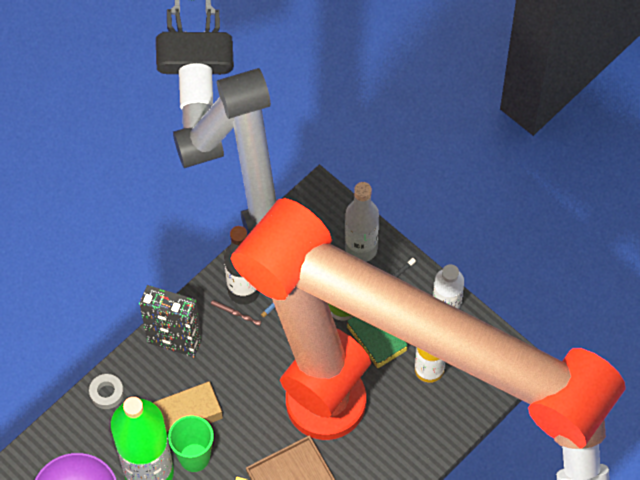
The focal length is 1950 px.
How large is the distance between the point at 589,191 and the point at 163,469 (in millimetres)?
1711

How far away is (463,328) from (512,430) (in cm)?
140.9

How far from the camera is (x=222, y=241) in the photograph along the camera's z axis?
465.8 centimetres

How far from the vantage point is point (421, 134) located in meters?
4.79

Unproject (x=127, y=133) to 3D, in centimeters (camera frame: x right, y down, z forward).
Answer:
(-47.3, -26.2, 479.4)

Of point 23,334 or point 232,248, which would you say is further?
point 23,334

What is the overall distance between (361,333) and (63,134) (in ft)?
4.91

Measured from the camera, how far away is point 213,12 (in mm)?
3572

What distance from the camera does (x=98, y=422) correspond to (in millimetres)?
3500

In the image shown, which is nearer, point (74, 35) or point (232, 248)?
point (232, 248)

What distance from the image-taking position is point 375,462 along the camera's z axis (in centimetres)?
346.2

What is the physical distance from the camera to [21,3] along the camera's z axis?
496.9 cm

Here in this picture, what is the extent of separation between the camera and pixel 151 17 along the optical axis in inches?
194.78

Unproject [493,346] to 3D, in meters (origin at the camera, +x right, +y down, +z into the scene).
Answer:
(0.274, 0.168, 3.077)

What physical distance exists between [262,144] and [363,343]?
42.2 cm

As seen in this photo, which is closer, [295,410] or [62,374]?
[295,410]

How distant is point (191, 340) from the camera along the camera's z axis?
11.438ft

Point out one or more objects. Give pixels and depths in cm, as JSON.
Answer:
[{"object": "sponge", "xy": [376, 341], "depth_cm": 354.0}]
